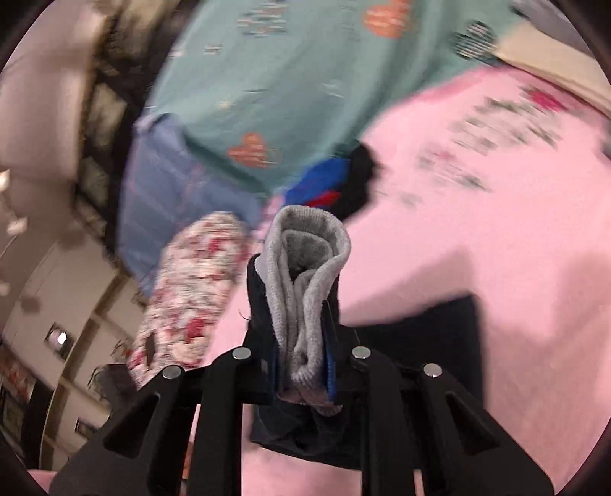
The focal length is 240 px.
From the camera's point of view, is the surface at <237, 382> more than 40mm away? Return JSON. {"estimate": true}
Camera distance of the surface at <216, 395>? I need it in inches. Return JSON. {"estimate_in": 2.2}
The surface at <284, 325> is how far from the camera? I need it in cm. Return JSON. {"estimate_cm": 9.6}
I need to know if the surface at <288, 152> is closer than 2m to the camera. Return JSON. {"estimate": true}
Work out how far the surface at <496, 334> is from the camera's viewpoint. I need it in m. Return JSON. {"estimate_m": 0.134}
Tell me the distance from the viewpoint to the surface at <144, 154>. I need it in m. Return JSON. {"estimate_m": 0.755}
